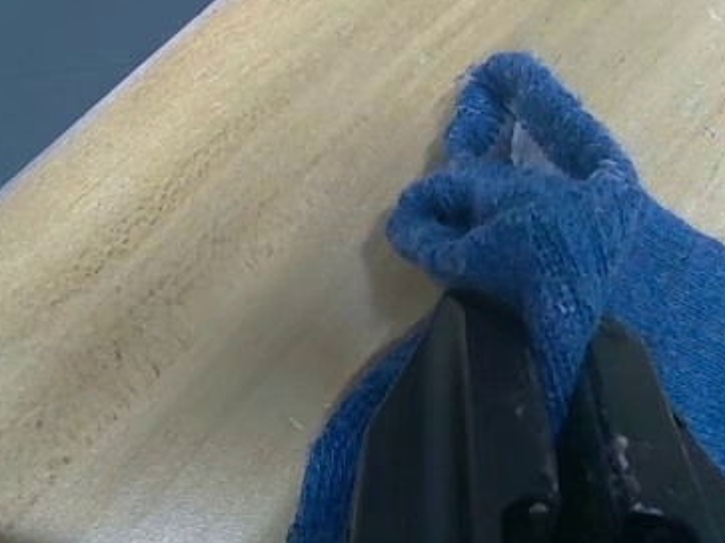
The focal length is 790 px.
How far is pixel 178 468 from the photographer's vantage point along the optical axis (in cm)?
11.7

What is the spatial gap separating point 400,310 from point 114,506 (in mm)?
50

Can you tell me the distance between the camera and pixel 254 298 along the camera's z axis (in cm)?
12.5

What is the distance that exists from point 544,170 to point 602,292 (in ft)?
0.102

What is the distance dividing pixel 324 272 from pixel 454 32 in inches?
1.93

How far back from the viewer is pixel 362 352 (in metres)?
0.122

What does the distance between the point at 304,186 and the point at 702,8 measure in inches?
3.15

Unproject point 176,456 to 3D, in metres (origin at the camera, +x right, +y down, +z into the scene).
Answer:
(-0.027, 0.027, 0.118)

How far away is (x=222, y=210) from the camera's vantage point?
129 millimetres

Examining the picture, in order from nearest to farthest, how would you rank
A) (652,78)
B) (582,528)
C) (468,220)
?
1. (582,528)
2. (468,220)
3. (652,78)

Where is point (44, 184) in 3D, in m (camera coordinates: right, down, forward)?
(-0.051, -0.014, 0.133)

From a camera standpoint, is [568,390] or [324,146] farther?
[324,146]

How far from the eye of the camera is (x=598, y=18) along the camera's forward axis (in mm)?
139

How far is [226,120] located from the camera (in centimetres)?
13.4

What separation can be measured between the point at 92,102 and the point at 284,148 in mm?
34

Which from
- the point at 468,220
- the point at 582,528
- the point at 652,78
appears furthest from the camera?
the point at 652,78

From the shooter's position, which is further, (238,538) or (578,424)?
(238,538)

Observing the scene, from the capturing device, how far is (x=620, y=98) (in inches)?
5.30

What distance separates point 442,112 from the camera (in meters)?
0.134

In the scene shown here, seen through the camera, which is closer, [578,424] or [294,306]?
[578,424]

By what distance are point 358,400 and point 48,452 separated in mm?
46

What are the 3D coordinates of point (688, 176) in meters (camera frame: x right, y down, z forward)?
(0.055, -0.016, 0.130)

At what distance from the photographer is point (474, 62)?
13.6 centimetres
